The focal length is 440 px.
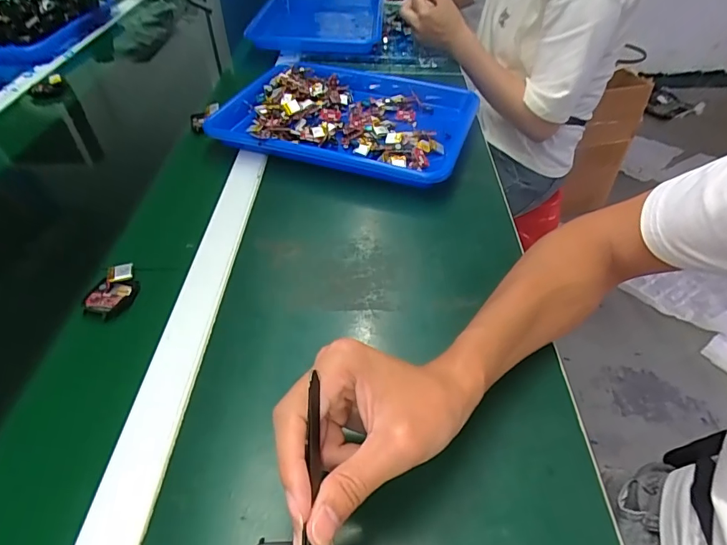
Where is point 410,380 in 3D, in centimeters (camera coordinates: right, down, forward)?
(2.7, 6.2, 25.6)

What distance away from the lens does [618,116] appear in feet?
4.395

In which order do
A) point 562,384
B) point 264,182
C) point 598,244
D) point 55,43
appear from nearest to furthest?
point 562,384, point 598,244, point 264,182, point 55,43

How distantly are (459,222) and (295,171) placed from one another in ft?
0.718

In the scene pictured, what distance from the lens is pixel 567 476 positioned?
31.0 cm

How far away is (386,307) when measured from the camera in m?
0.413

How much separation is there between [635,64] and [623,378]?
1.570 metres

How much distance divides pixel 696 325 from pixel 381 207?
3.803 ft

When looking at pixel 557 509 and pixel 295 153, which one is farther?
pixel 295 153

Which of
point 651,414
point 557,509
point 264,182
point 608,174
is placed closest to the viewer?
point 557,509

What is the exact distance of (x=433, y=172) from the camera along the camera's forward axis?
1.660ft

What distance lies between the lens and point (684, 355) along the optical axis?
1.202m

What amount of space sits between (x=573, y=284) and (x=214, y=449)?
0.305 meters

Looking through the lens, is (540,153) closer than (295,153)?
No

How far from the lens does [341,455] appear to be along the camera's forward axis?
0.829 feet

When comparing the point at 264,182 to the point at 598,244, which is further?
the point at 264,182

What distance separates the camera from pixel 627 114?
1347 millimetres

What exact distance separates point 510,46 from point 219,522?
0.843 m

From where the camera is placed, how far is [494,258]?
0.452 m

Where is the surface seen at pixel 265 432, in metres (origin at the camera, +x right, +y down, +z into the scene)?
(-0.073, 0.119, 0.330)

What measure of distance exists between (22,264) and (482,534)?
1374mm

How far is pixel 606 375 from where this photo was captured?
3.833 ft

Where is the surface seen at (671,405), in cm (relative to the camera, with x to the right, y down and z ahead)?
(75.7, 32.7, 109.1)
